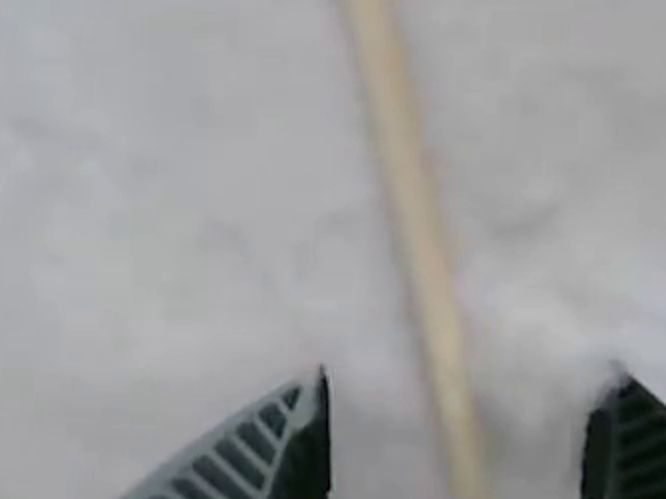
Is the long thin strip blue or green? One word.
Tan
What depth would a depth sensor at the camera report for pixel (150,38)? Report lengths in centimeters. Answer in JSON.
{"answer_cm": 11.7}
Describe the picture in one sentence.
A blurry close-up shows two dark, ribbed gripper fingers at the bottom, with a long, thin tan strip running down a mottled pale grey surface between them.
the depth at pixel (414,269)? Report lengths in centimeters. Answer in JSON.
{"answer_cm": 12.1}
I'd like to know the distance between the point at (412,221) and pixel (569,72). Report lengths in centimeters. Answer in JSON.
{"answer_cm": 2.8}
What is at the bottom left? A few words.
A ribbed gripper finger
Camera distance of the point at (412,221)? Report lengths in centimeters. Answer in JSON.
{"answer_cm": 12.0}
